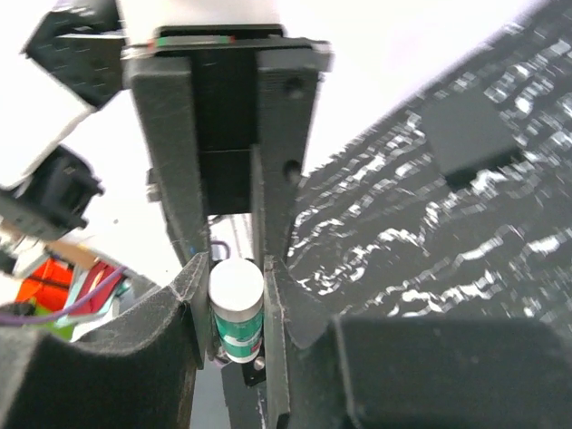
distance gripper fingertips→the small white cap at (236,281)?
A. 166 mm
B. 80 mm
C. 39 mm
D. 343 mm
C. 39 mm
